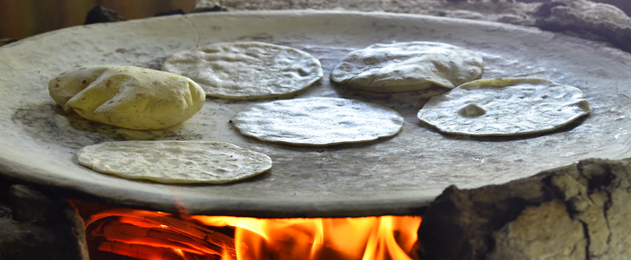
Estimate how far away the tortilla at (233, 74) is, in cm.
140.2
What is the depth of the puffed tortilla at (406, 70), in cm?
137.6
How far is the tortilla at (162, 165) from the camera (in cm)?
117.6
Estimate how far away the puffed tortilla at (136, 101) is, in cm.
124.0
